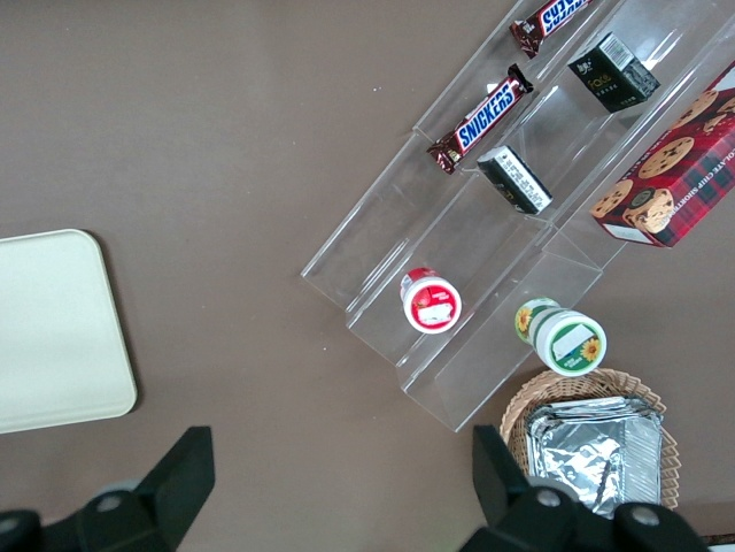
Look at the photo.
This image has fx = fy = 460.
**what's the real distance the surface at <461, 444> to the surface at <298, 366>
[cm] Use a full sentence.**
In the real scene, the surface at <461, 444> and the surface at <298, 366> are separated by 26.1 centimetres, point to point.

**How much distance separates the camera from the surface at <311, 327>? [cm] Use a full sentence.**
The surface at <311, 327> lies at roughly 60.8 centimetres from the camera.

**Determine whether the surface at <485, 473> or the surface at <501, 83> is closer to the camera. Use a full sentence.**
Of the surface at <485, 473> and the surface at <501, 83>, nearest the camera position is the surface at <485, 473>.

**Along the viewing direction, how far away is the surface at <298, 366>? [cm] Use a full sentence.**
From where the picture was taken, the surface at <298, 366> is about 61.6 centimetres away.

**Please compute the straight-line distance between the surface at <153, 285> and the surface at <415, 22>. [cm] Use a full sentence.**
The distance from the surface at <153, 285> to the surface at <415, 22> is 46.2 centimetres.

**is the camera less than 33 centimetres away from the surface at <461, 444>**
no

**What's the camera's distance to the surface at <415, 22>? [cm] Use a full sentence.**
Measured from the camera, the surface at <415, 22> is 54.7 centimetres away.

